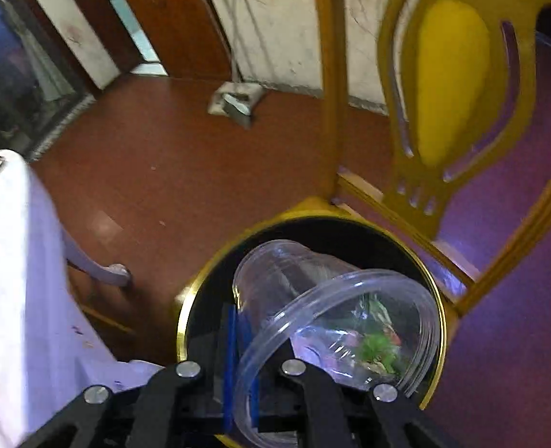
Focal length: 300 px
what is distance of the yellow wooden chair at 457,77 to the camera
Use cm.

About 26.5 cm

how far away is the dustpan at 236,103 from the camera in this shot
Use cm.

About 143.5 cm

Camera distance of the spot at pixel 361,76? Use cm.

About 119.7 cm

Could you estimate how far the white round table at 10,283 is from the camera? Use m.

About 0.197 m

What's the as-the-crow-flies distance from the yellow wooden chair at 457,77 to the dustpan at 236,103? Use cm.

About 132.1 cm

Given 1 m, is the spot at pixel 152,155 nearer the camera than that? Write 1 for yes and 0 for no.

0

